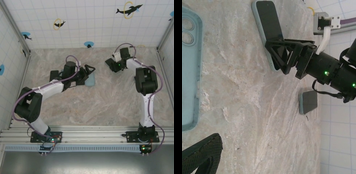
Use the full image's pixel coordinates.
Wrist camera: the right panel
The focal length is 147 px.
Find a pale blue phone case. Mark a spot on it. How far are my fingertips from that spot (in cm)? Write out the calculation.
Where the fingertips would meet: at (291, 140), depth ≈ 9.6 cm
Pale blue phone case: at (184, 71), depth ≈ 18.0 cm
Forward = object depth - fingertip depth = 18.0 - 9.6 = 8.4 cm
Right of the fingertips ≈ -13.3 cm
Down from the fingertips ≈ -5.6 cm
Straight-line distance = √(forward² + right² + down²) = √(8.4² + (-13.3)² + (-5.6)²) = 16.7 cm
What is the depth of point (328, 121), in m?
0.70
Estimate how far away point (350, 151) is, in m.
0.65
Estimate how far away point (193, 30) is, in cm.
19.1
